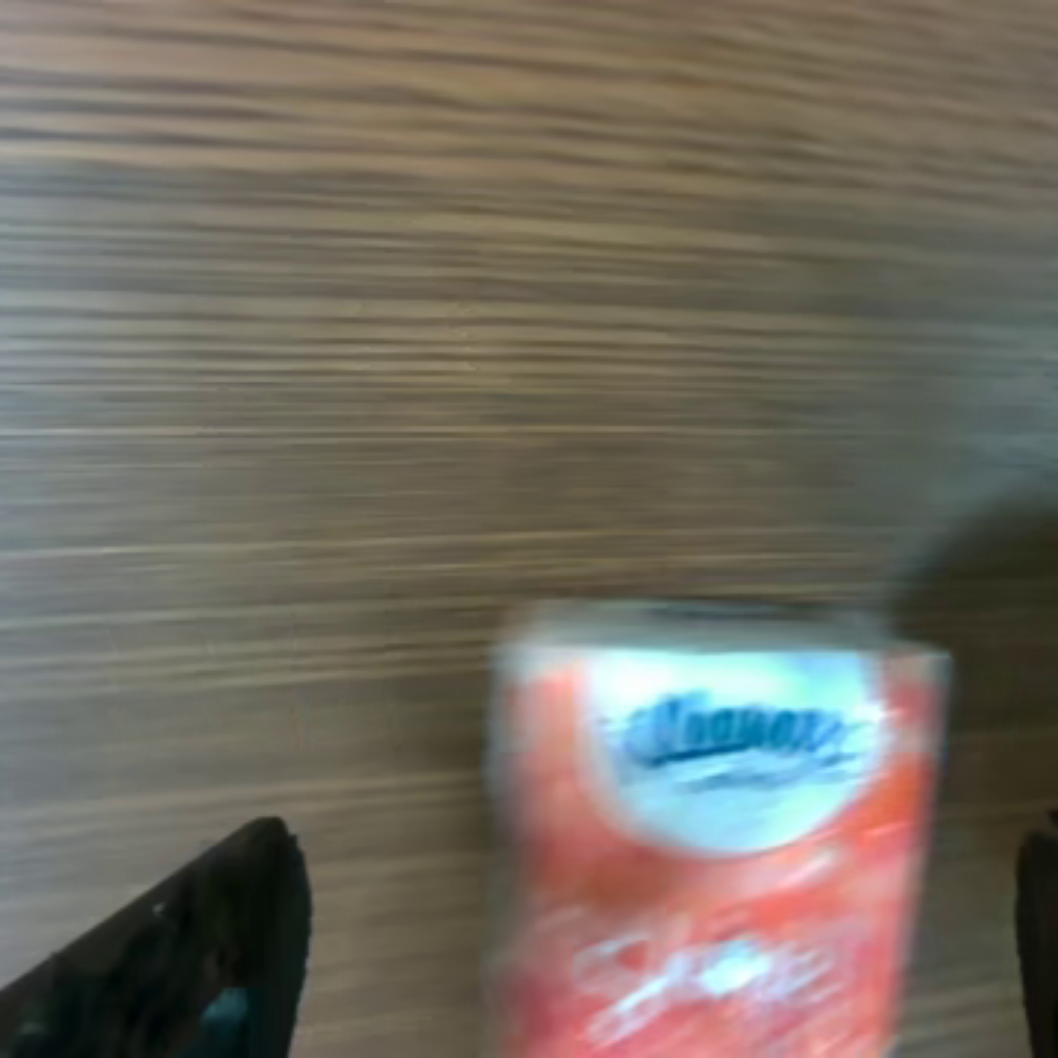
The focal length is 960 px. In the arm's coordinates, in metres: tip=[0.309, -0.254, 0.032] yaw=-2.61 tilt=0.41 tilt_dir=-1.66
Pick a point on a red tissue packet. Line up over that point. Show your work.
Red tissue packet: pixel (712, 824)
Where the gripper would land: (625, 801)
Offset right in the image: about 0.010 m
Offset up in the image: about -0.002 m
Image right, in the arm's axes = (cos(yaw), sin(yaw)) = (cos(-2.61), sin(-2.61)) = (-0.862, -0.507)
Image up, in the arm's axes = (-sin(yaw), cos(yaw)) = (0.507, -0.862)
Move = offset right * image right + offset up * image up = 0.010 * (-0.862, -0.507) + (-0.002) * (0.507, -0.862) = (-0.010, -0.003) m
Target = tip + move = (0.309, -0.254) + (-0.010, -0.003) = (0.299, -0.257) m
Distance to move = sqrt((-0.010)^2 + (-0.003)^2) = 0.010 m
Lined up to begin with (within 0.02 m)? 0.010 < 0.02, so yes
